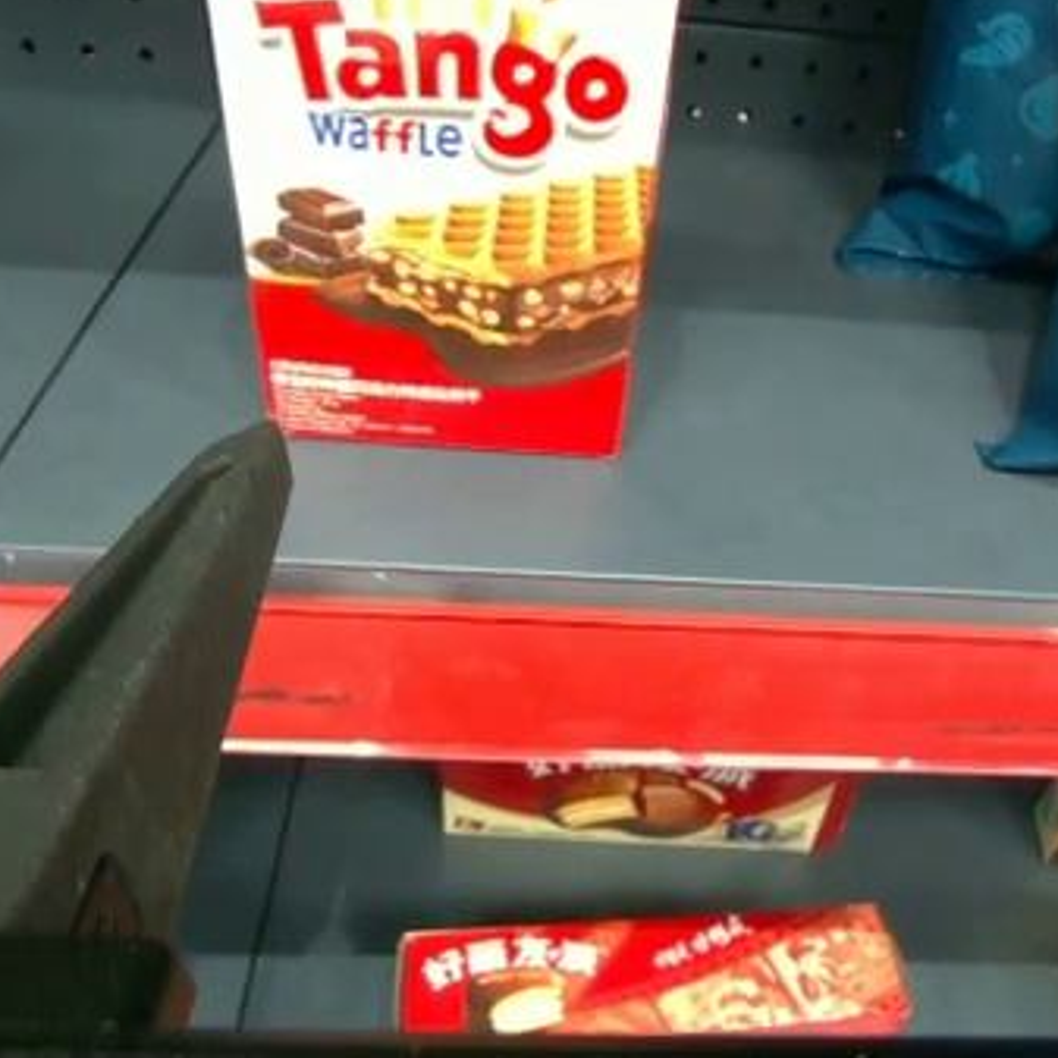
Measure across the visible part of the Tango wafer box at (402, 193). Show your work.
Actual span ≈ 11.0 cm
Edges: (237, 193), (657, 193)
Apparent span = 657 - 237 = 420 px
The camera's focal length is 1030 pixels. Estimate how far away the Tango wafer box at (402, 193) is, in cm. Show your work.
Depth = focal length · actual span / apparent span = 1030 · 11.0 / 420 = 27.0 cm
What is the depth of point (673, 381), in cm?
35.1
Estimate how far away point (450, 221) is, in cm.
27.1
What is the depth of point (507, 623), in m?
0.270
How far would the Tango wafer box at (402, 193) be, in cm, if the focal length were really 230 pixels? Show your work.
Depth = focal length · actual span / apparent span = 230 · 11.0 / 420 = 6.0 cm
